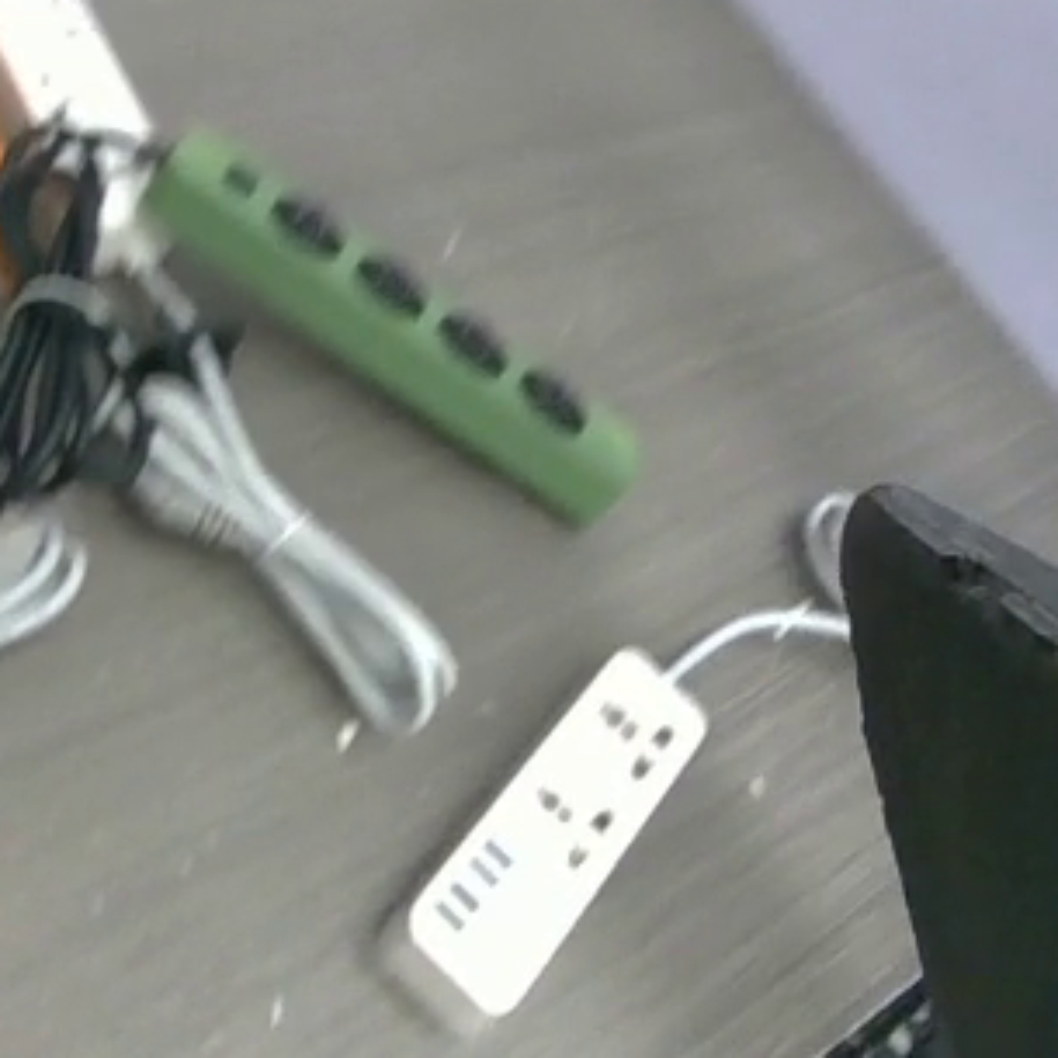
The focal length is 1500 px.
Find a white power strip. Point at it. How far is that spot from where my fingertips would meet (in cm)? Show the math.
Where the fingertips would meet: at (388, 499), depth ≈ 14.9 cm
White power strip: at (490, 917), depth ≈ 53.1 cm
Ahead = object depth − fingertip depth = 53.1 − 14.9 = 38.2 cm
Right of the fingertips ≈ 3.0 cm
Down from the fingertips ≈ 19.4 cm
Straight-line distance = √(ahead² + right² + down²) = √(38.2² + 3.0² + 19.4²) = 42.9 cm
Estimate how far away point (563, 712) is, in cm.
61.8
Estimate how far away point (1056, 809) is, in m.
0.098
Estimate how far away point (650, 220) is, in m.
0.829
